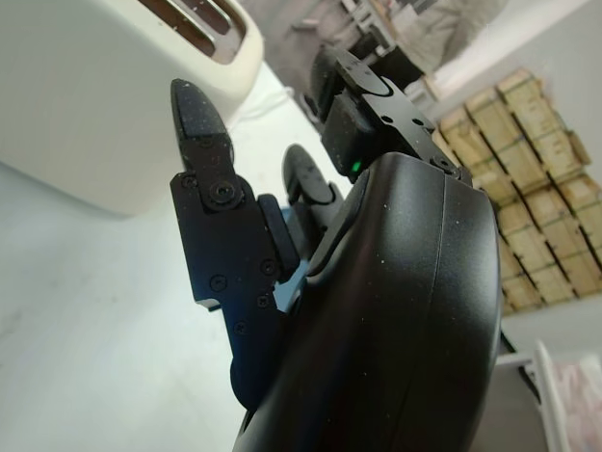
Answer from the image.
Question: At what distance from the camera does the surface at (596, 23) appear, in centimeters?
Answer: About 228.4cm.

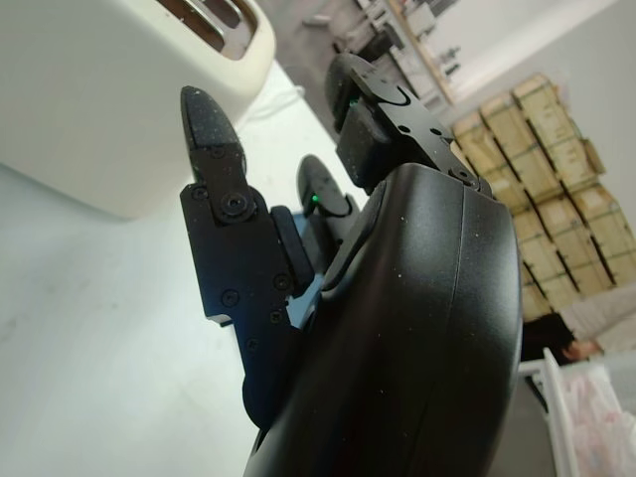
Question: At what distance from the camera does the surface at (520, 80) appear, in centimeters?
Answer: About 271.1cm.

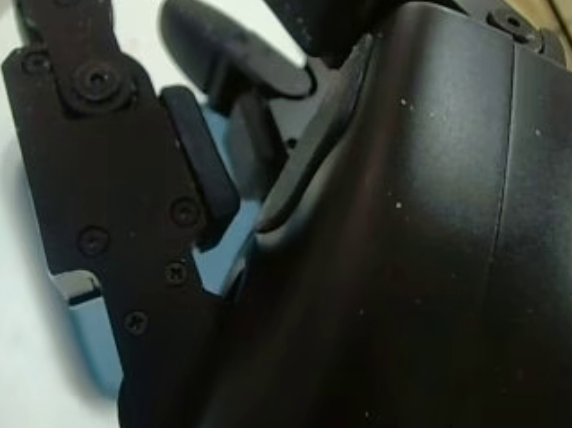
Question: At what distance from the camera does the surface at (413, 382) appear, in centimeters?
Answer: About 5.8cm.

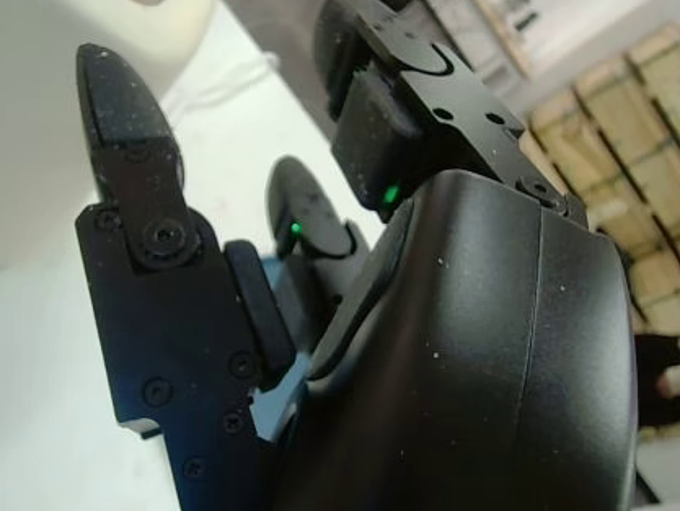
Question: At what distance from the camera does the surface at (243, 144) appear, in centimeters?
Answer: About 47.9cm.

